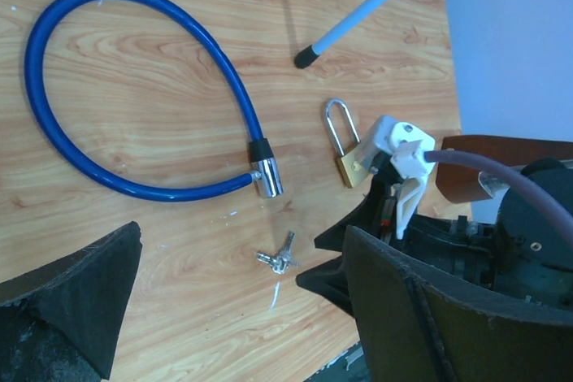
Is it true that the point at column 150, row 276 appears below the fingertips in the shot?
Yes.
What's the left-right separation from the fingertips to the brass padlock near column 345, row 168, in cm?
Right by 13.1 cm.
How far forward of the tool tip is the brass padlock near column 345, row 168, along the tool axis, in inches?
~8.8 in.
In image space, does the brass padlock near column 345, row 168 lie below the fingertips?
No.
